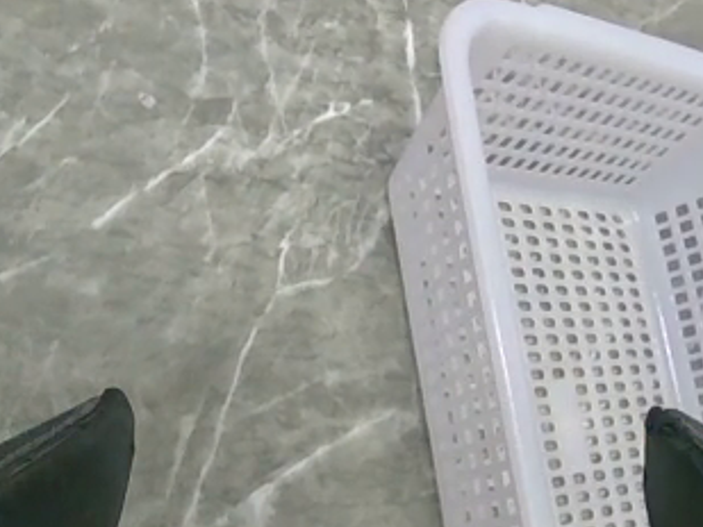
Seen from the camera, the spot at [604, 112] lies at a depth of 46.3 cm.
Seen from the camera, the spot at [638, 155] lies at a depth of 50.9 cm.
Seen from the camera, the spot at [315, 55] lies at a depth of 46.0 cm.
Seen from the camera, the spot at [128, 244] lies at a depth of 37.2 cm.
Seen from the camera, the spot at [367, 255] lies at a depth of 43.7 cm.
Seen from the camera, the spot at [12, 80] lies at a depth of 36.9 cm.
